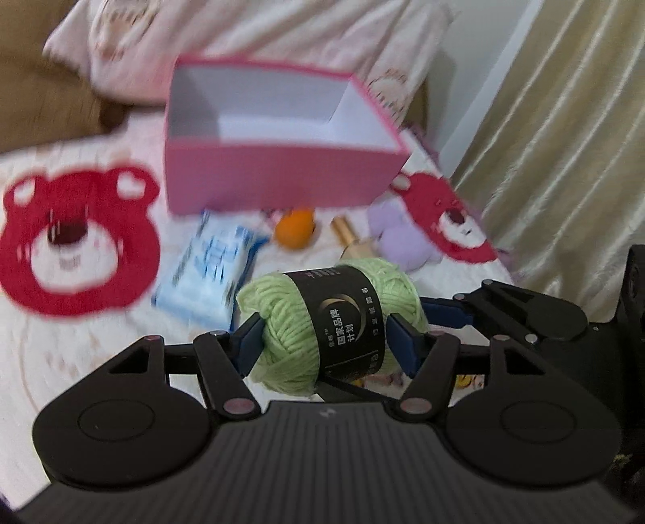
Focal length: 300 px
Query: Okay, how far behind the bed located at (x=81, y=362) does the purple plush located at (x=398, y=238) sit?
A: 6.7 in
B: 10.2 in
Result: A
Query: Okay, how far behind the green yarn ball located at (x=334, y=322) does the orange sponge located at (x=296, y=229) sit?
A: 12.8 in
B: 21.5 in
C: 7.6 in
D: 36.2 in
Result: C
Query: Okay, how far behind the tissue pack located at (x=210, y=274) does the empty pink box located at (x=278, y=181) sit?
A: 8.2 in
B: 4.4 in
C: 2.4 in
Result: C
